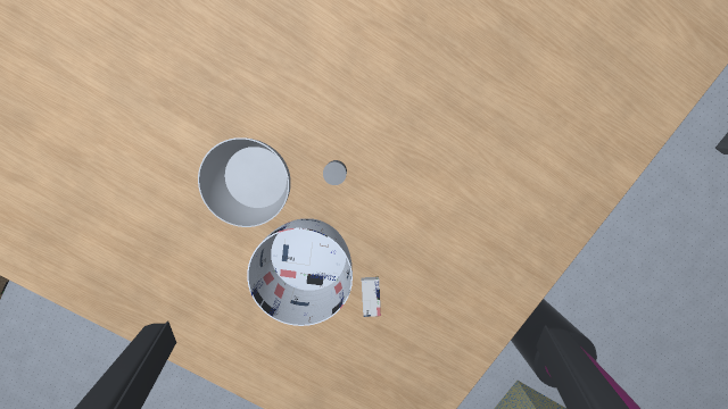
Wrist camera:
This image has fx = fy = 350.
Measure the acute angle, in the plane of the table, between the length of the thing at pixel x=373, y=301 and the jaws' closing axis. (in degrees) 86°
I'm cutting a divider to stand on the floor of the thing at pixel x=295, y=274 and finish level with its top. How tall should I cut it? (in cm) 7.4 cm
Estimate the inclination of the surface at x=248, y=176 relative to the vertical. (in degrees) 90°
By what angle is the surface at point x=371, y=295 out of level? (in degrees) 0°
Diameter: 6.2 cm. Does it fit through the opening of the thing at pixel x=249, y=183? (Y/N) Y
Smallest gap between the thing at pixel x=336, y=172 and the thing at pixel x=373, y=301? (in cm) 13.6 cm
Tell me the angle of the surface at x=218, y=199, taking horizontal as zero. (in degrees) 77°
